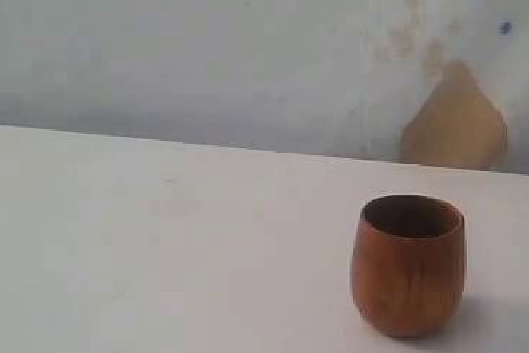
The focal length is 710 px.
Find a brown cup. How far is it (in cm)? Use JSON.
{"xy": [409, 247], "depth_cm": 42.0}
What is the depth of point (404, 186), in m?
0.691
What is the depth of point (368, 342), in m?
0.455
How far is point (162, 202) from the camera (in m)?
0.623
